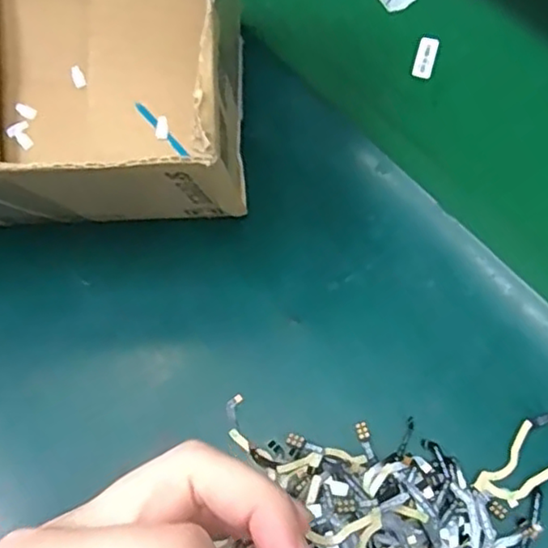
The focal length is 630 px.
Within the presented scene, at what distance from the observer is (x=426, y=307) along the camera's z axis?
0.29 m

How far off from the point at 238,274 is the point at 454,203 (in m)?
0.14

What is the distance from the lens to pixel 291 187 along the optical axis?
323 millimetres

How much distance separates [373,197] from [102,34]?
15.9 cm

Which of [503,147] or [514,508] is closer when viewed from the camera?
[514,508]

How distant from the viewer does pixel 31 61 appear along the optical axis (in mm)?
338

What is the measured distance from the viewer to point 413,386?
272 mm

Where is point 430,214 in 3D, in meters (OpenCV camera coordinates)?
(0.078, -0.029, 0.308)

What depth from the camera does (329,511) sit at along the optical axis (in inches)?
9.70

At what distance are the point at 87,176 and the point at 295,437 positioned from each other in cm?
13.4

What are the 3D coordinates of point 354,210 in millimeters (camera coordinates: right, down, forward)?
(40, -31, 315)

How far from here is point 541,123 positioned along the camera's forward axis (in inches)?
14.48

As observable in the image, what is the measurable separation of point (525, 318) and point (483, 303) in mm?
20

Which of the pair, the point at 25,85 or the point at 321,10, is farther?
the point at 321,10

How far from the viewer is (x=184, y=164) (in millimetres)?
228

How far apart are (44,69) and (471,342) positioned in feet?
0.83

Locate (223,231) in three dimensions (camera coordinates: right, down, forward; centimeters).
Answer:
(-2.5, -2.1, 32.2)

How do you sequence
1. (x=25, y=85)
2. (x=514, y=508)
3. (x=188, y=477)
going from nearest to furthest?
(x=188, y=477)
(x=514, y=508)
(x=25, y=85)

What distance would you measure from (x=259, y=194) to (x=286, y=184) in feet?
0.05

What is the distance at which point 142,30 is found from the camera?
0.33 m

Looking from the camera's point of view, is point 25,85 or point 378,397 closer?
point 378,397

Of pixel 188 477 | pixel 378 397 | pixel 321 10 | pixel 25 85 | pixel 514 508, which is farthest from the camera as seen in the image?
pixel 321 10

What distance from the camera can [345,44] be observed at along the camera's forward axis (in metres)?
0.39
